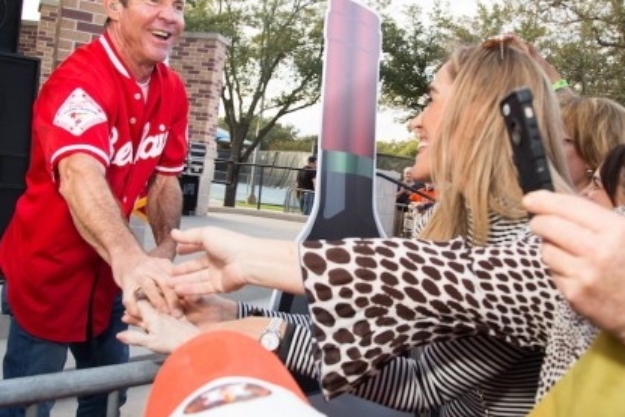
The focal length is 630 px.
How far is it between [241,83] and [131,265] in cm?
2502

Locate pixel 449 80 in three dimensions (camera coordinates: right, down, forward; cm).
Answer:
(39, -37, 180)

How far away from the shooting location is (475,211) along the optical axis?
1.46 meters

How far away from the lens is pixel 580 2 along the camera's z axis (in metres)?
17.8

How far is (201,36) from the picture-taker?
1263 centimetres

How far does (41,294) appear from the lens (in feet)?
7.04

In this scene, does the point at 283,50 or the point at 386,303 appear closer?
the point at 386,303

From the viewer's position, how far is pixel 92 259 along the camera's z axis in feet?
7.35

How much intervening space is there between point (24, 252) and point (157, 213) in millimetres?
615

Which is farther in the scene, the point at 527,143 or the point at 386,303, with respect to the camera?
the point at 386,303

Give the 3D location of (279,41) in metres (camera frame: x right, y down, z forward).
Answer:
(-1.28, -6.48, 24.61)

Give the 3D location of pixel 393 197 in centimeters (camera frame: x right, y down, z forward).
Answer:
(156, -20, 1210)

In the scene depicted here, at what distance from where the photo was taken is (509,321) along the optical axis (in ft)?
3.75

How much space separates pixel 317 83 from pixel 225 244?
25.5 meters

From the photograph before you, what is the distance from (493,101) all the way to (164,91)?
1.44 metres

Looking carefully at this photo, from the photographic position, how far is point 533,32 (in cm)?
1849

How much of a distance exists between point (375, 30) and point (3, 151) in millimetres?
2727

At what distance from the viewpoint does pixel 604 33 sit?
17.7 metres

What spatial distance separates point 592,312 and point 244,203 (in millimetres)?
21551

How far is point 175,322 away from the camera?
1.44m

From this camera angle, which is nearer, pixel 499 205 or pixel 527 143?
pixel 527 143

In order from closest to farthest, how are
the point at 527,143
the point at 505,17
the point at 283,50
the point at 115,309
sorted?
the point at 527,143
the point at 115,309
the point at 505,17
the point at 283,50

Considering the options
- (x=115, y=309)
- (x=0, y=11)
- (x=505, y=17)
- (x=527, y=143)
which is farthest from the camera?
(x=505, y=17)
